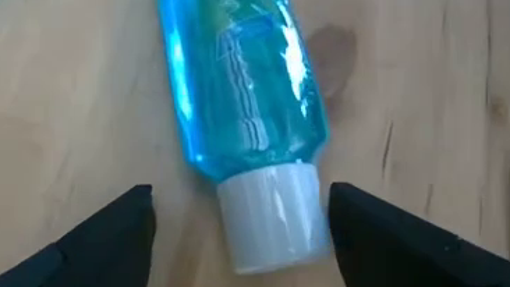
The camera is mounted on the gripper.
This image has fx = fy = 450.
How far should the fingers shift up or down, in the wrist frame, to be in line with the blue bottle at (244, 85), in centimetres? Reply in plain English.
On the wrist cam picture, the blue bottle at (244, 85) is away from where the fingers aim, vertically, by 2.7 centimetres up.
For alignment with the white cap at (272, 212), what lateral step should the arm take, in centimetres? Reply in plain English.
For the fingers to line up with the white cap at (272, 212), the hand should shift 0.4 centimetres right.
